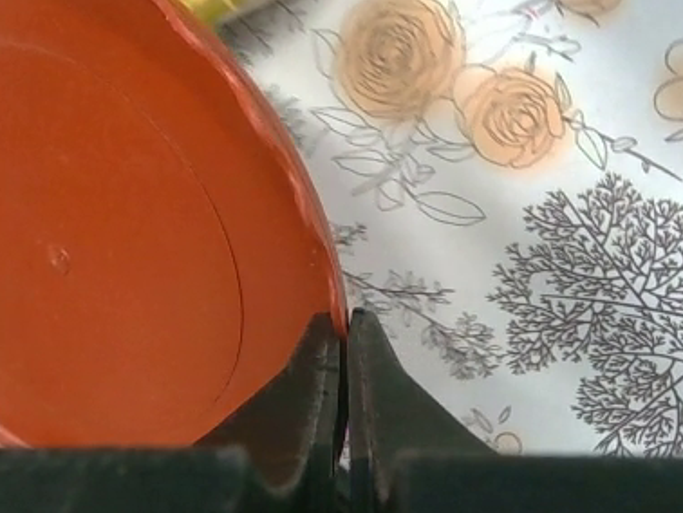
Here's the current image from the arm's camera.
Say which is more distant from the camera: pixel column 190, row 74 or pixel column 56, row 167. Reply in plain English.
Pixel column 56, row 167, it's more distant.
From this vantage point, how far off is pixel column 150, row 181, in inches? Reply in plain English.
Looks like 6.0 inches.
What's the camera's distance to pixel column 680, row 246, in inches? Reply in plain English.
Looks like 6.9 inches.
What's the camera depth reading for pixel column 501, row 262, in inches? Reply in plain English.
I'd say 7.7 inches.
